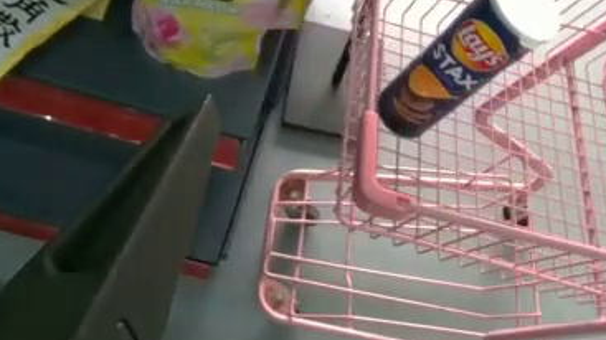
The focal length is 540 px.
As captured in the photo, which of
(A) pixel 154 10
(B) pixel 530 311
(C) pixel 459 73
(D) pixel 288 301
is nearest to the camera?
(C) pixel 459 73

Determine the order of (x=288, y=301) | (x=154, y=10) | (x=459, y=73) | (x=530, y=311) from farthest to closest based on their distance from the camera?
(x=530, y=311) > (x=288, y=301) > (x=154, y=10) > (x=459, y=73)

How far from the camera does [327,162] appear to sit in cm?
122.0

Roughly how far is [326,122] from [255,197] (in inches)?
9.80

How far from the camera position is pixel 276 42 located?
710 millimetres

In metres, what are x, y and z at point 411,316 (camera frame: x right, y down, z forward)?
(0.224, 0.297, 1.105)

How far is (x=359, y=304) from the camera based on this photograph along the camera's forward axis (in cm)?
109.5

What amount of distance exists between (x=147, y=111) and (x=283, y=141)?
1.940 feet

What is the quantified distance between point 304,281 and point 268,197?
196 mm

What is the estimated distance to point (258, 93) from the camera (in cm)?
67.5

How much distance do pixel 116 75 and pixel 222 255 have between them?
44.1cm

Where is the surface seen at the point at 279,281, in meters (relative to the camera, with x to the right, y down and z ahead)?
(-0.039, 0.210, 1.059)

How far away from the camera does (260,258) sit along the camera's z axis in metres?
1.107

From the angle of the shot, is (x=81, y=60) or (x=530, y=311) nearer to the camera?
(x=81, y=60)

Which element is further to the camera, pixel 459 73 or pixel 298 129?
pixel 298 129

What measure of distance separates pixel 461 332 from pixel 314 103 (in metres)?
0.596

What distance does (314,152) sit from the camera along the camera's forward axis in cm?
122.4

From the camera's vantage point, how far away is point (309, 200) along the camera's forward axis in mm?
1123

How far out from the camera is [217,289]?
3.534ft

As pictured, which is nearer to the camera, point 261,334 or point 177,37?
point 177,37

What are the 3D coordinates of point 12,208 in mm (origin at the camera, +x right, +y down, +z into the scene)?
(-461, 60, 957)

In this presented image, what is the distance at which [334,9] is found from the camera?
139.9 centimetres

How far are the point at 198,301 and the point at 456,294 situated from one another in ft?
1.709
